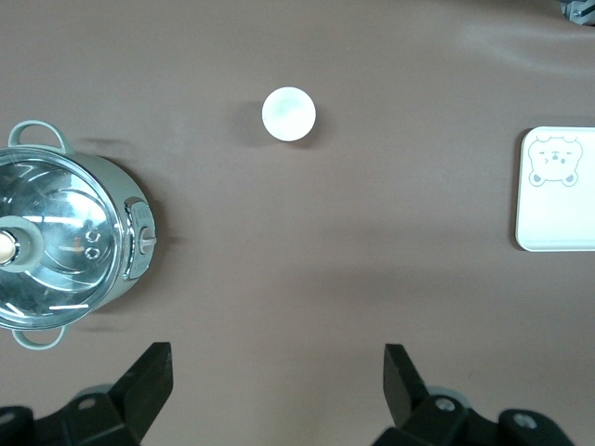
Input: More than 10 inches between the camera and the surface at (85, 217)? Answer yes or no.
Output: Yes.
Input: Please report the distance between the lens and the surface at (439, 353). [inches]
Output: 26 inches from the camera.
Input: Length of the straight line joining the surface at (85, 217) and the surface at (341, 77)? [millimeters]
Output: Straight line: 465 millimeters.
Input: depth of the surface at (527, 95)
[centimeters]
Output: The surface at (527, 95) sits about 63 centimeters away.
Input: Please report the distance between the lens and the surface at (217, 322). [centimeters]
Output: 63 centimeters or so.
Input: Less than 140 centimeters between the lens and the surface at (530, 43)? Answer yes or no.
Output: Yes.
